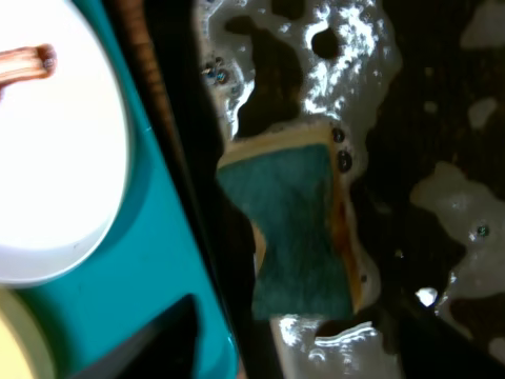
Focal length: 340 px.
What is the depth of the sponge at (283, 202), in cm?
17.6
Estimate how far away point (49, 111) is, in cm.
19.7
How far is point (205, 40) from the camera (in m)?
0.172
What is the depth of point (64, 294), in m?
0.232
